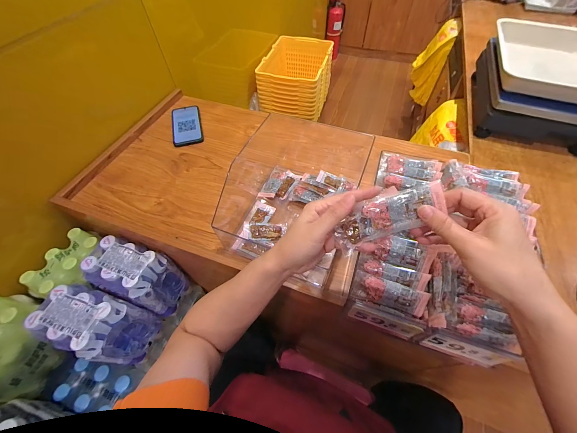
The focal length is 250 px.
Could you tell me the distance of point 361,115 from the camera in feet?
6.414

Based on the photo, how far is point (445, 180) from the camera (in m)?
0.373

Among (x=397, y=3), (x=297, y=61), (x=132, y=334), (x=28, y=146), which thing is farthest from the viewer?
(x=397, y=3)

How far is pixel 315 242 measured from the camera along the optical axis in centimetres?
26.3

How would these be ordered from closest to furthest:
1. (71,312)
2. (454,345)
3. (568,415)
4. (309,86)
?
(568,415) < (454,345) < (71,312) < (309,86)

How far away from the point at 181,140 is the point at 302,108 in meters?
0.787

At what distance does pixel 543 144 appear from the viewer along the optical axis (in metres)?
0.649

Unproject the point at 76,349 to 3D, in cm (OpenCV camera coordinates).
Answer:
(-36.2, 22.7, 42.8)

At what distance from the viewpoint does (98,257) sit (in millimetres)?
525

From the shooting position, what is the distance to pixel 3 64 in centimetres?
48.1

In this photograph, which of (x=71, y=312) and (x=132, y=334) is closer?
(x=71, y=312)

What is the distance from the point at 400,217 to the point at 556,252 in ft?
1.519

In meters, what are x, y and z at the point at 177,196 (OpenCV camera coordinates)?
(-0.260, -0.046, 0.585)

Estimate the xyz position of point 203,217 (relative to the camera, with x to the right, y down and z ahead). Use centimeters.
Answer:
(-19.0, 0.2, 55.9)

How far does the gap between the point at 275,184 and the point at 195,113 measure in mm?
388

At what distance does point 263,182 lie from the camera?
0.594 m

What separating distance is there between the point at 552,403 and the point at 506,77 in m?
0.687

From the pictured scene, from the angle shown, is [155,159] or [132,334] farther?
[155,159]

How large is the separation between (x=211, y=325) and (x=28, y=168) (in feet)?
2.073

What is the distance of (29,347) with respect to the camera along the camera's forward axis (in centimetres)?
49.6

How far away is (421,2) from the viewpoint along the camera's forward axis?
200.8 centimetres

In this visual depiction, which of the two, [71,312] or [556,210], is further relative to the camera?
[556,210]

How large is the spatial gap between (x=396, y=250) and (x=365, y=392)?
471 millimetres
